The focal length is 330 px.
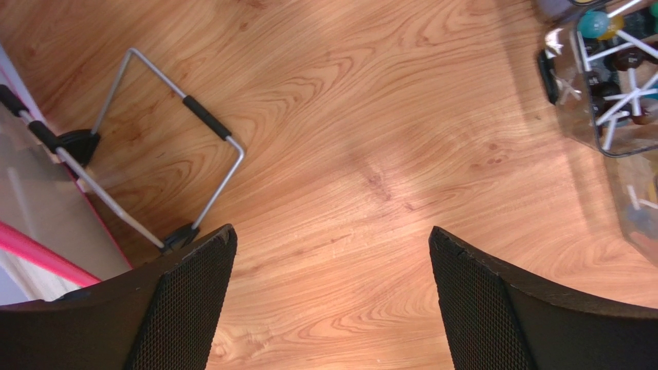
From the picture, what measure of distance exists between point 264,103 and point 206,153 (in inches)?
3.22

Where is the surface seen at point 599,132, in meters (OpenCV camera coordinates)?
(0.164, -0.034, 0.204)

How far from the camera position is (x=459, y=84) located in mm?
241

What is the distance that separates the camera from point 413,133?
0.260 metres

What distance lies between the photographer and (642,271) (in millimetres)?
238

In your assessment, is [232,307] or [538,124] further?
[232,307]

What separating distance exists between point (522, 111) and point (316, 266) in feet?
0.707

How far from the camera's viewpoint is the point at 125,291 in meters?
0.075

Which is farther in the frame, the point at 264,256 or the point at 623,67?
the point at 264,256

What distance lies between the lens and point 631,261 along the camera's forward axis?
23.9cm

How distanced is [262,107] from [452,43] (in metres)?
0.160

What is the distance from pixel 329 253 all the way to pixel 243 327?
147 mm

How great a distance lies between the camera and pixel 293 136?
29.1 centimetres

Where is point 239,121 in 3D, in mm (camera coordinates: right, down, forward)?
(-85, -61, 302)

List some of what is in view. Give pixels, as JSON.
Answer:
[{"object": "wire stand", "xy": [166, 146]}]

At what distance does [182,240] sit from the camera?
333 mm

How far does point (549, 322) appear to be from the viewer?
0.066 m

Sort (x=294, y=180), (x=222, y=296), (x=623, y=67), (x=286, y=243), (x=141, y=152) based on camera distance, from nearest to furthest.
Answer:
1. (x=222, y=296)
2. (x=623, y=67)
3. (x=294, y=180)
4. (x=286, y=243)
5. (x=141, y=152)
